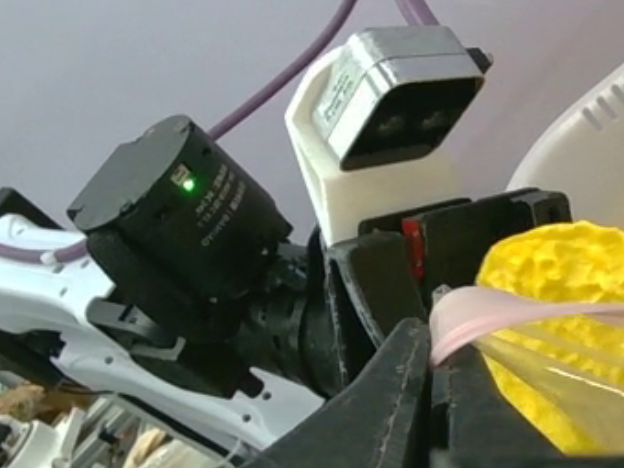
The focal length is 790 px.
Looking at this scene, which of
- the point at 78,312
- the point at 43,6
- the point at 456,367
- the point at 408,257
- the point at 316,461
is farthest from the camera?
the point at 43,6

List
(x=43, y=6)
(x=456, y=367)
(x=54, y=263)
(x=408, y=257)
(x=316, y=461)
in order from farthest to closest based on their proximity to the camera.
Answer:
(x=43, y=6) → (x=54, y=263) → (x=408, y=257) → (x=456, y=367) → (x=316, y=461)

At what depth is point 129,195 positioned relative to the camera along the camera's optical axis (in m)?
0.281

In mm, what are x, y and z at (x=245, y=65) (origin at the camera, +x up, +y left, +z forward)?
(149, 55, 722)

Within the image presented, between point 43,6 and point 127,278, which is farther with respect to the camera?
point 43,6

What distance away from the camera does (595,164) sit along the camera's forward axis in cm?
49.5

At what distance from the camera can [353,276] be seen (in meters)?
0.223

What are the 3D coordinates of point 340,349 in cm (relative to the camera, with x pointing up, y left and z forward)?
(-3.4, -0.9, 23.6)

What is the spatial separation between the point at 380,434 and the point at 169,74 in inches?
26.14

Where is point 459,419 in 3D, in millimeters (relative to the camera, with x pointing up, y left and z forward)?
(-23, -18, 96)

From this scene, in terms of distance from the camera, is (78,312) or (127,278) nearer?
(127,278)

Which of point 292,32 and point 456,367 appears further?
point 292,32

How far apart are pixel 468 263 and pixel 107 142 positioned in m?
0.551

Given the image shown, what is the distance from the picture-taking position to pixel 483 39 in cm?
71.2

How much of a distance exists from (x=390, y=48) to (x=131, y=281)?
139mm

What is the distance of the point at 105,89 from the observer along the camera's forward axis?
0.729 meters

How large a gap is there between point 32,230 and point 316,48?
1.012 feet

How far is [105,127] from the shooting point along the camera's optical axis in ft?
2.431

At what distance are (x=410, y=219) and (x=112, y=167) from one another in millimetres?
120

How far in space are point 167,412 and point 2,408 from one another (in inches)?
39.14

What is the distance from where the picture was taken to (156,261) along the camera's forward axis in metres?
0.292

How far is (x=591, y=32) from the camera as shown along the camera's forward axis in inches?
27.79

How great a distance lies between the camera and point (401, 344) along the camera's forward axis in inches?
5.20
